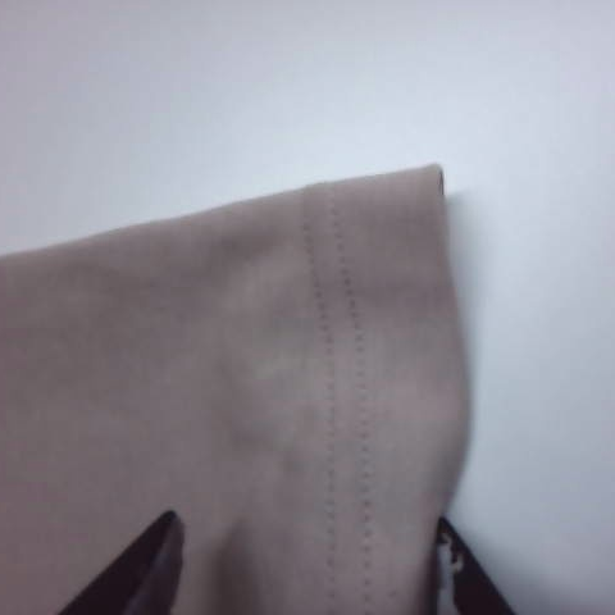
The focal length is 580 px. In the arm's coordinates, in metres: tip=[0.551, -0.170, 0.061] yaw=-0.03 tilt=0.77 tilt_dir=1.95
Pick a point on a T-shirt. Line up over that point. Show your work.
T-shirt: pixel (349, 410)
Where the gripper would land: (322, 525)
Offset right in the image ≈ 0.003 m
Offset up in the image ≈ 0.019 m
Image right, in the arm's axes = (cos(yaw), sin(yaw)) = (cos(-0.03), sin(-0.03)) = (1.000, -0.030)
Image up, in the arm's axes = (-sin(yaw), cos(yaw)) = (0.030, 1.000)
Move = offset right × image right + offset up × image up = 0.003 × (1.000, -0.030) + 0.019 × (0.030, 1.000) = (0.004, 0.019) m
Goal = tip + move = (0.551, -0.170) + (0.004, 0.019) = (0.555, -0.151) m
Length of the move = √(0.004² + 0.019²) = 0.019 m
Lined up to begin with (within 0.02 m)? 0.019 < 0.02, so yes
